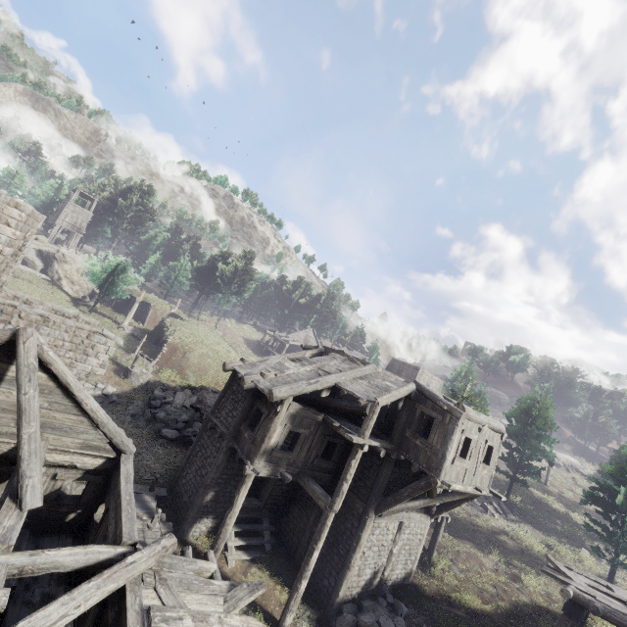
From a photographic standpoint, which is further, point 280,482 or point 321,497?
point 280,482

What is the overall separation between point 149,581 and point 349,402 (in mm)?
8740

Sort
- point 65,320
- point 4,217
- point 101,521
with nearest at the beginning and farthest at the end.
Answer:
point 101,521 → point 4,217 → point 65,320

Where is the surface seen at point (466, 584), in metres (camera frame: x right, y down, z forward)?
(8.17, 14.43, 16.70)

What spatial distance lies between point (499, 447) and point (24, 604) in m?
17.8

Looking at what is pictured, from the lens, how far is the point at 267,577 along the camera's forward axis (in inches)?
536

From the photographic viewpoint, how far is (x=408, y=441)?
13625 millimetres

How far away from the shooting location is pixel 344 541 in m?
13.6

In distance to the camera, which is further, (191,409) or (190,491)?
(191,409)

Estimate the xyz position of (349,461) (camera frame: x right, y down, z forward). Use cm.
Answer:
(143, 594, 1254)

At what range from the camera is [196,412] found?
22578 mm

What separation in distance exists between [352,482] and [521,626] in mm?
10361

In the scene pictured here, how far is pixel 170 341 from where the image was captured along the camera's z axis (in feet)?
92.8

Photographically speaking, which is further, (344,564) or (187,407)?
(187,407)

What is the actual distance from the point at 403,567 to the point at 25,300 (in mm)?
24803

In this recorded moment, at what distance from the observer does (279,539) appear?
16078 mm

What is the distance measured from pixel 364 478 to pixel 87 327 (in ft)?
53.8

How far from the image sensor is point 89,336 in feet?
56.7

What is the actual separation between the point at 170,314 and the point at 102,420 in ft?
111

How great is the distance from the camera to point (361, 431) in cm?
1273

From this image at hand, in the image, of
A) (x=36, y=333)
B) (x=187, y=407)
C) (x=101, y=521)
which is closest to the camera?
(x=36, y=333)

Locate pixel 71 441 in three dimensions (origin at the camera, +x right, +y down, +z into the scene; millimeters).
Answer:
(-7855, 4142, 10156)

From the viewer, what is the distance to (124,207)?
2040 inches
